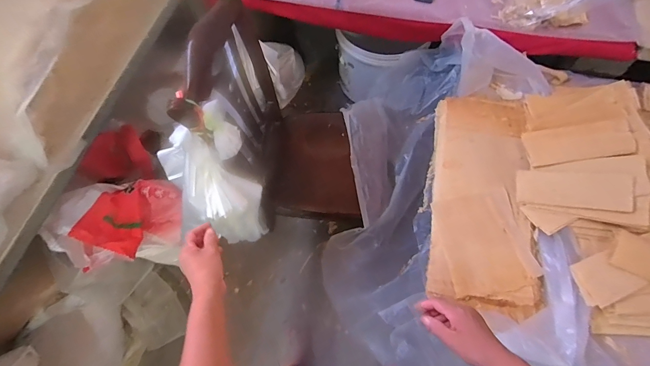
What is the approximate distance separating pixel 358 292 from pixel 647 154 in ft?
3.084

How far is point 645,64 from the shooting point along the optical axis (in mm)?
1080

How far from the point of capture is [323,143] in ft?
4.151

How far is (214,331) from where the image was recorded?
458 mm

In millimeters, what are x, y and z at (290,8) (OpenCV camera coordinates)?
(-152, -761, 1395)

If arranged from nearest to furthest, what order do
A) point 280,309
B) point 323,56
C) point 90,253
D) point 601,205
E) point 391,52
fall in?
point 601,205
point 90,253
point 280,309
point 391,52
point 323,56

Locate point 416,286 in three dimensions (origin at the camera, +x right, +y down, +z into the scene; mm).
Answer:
(317, 360, 1111)

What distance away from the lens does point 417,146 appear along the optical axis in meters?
1.225

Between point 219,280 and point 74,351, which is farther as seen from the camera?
point 74,351

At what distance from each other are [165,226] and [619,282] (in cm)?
144.2

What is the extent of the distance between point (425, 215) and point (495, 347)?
73.0 centimetres

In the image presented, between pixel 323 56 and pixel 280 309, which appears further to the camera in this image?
pixel 323 56

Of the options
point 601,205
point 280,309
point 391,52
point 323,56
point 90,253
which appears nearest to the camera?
point 601,205

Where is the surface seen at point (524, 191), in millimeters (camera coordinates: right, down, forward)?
(581, 26, 933)

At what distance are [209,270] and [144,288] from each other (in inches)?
40.20

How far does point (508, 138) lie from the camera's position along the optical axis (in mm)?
1042

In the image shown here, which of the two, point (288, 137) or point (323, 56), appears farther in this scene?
point (323, 56)

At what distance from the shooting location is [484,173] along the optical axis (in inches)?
39.57

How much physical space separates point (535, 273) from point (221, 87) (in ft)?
3.184

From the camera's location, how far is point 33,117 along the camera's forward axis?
78.8 centimetres

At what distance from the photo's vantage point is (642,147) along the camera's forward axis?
857 millimetres

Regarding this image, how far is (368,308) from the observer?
3.835 ft

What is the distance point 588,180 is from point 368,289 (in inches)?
29.39
